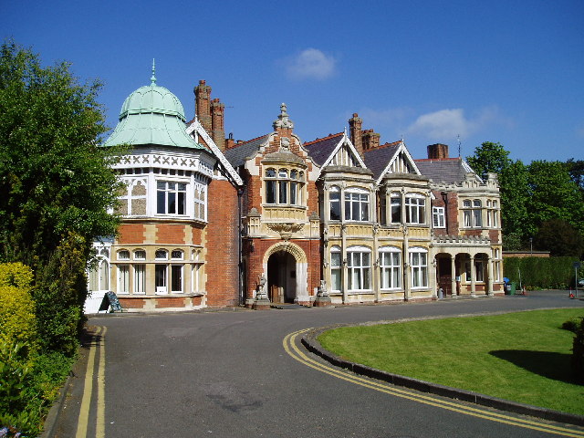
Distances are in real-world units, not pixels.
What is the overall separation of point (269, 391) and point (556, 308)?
23.1m

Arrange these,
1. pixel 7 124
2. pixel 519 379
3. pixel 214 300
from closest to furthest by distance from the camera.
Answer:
pixel 519 379 < pixel 7 124 < pixel 214 300

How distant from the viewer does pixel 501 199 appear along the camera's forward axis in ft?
220

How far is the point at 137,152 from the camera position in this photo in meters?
28.2

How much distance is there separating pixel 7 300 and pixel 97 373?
11.2ft

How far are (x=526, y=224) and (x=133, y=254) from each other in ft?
188

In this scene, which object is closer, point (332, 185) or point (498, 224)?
point (332, 185)

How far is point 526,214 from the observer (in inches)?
2721

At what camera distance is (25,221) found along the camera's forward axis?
13.7 meters

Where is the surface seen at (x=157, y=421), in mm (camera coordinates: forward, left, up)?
(8742, 2127, -3193)

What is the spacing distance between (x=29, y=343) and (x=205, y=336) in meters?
8.41

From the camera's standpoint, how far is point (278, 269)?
35.2 m

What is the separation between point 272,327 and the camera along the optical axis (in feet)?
67.8

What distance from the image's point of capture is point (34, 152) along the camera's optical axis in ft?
48.2

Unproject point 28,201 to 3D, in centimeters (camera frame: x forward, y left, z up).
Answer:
(1385, 659, 45)

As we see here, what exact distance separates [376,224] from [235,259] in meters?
9.77

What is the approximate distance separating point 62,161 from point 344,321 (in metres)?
12.5

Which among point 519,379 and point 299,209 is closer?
point 519,379

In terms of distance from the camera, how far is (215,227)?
104 ft

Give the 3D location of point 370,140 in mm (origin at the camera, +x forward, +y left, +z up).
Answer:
(45281, -6385, 6385)

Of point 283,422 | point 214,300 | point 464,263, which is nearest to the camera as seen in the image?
point 283,422

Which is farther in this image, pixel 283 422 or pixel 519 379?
pixel 519 379

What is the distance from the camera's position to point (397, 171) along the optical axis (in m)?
38.4
